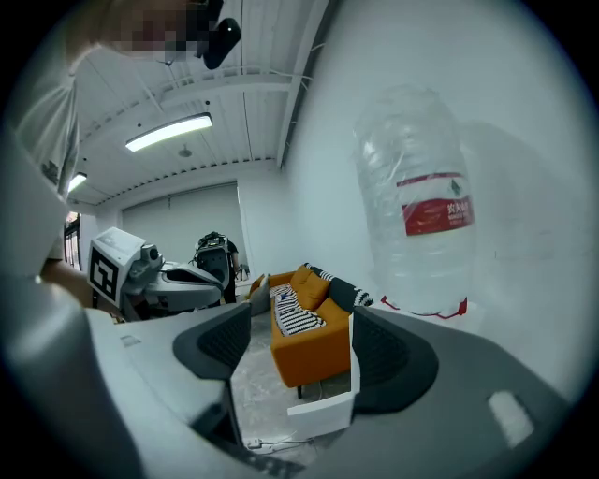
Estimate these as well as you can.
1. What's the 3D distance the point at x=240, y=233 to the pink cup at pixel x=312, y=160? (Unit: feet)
I can't find the pink cup in this picture.
